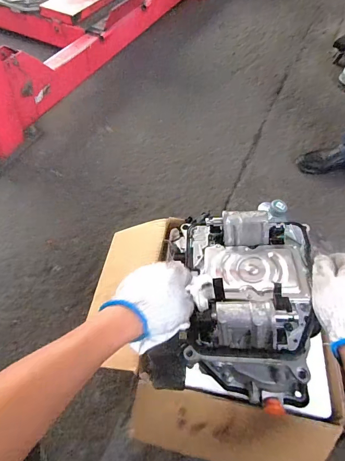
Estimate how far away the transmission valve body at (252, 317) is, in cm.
43.7
